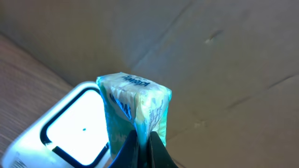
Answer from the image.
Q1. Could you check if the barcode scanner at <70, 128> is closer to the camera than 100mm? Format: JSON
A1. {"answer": false}

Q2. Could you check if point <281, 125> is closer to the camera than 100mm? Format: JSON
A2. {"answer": false}

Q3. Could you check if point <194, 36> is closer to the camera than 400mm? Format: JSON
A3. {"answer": true}

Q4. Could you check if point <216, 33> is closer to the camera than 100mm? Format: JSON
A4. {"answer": false}

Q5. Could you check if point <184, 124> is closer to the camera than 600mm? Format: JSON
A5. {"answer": true}

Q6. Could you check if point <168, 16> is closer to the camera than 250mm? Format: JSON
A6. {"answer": true}

